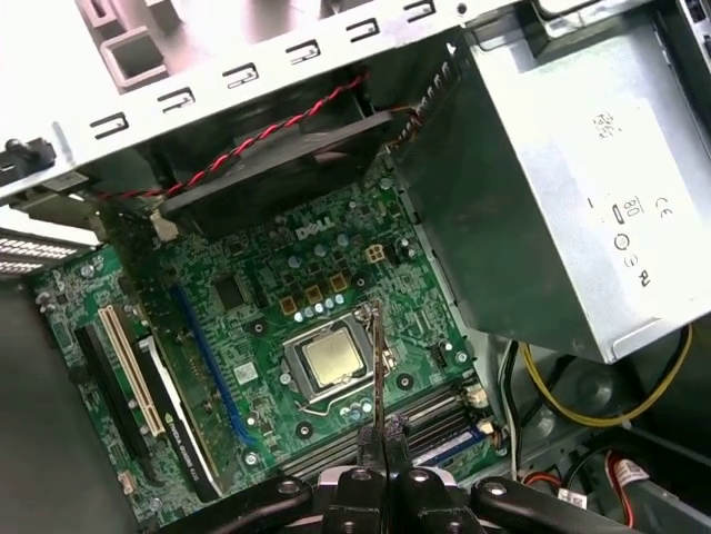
What's the depth of the processor socket near (331, 361) in this frame (meters)?
approximately 0.292 meters
Okay, how far behind the grey power supply near (556, 200) does the surface at (244, 395) sit (meters)?
approximately 0.121 meters
Distance from camera: which is greater, the surface at (214, 513) or the surface at (509, 361)?
the surface at (509, 361)
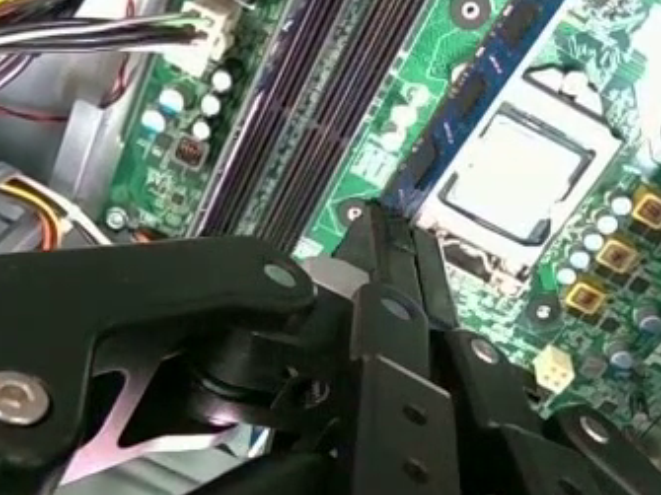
What's the depth of the surface at (172, 141) in this frame (meters)?
approximately 0.262 meters
Okay, how far behind the surface at (66, 4) does the surface at (612, 357) sit (meters)?
approximately 0.076 meters
Distance from camera: which is greater, the surface at (255, 103) or the surface at (423, 494)?
the surface at (255, 103)
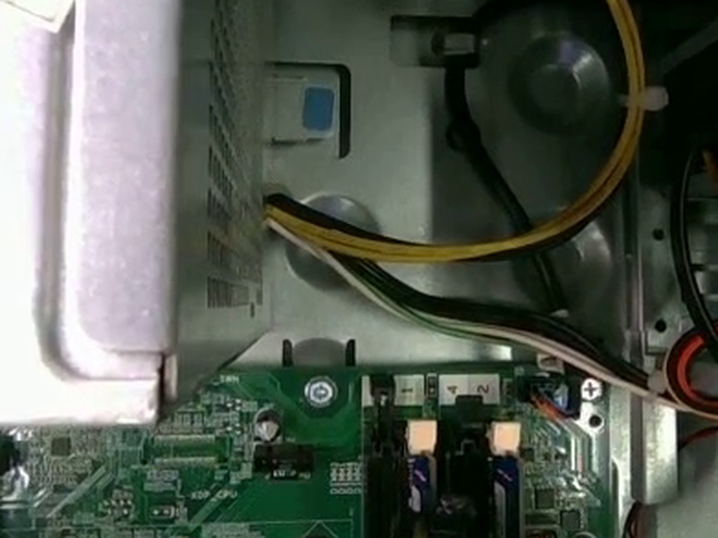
What's the depth of the surface at (469, 50) in this frame (meters)?
approximately 0.203 meters
Okay, how far behind the surface at (39, 221) does the surface at (458, 379) sit (meters)?
approximately 0.143 meters
